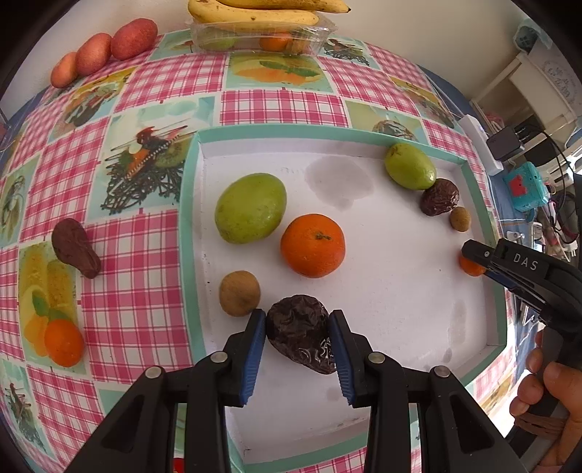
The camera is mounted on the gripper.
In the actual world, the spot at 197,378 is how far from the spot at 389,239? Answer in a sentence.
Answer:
It's about 16.4 centimeters.
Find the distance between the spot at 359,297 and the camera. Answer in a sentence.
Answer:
It's about 15.5 centimeters away.
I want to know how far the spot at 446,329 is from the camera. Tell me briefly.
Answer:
16.8 centimeters from the camera.
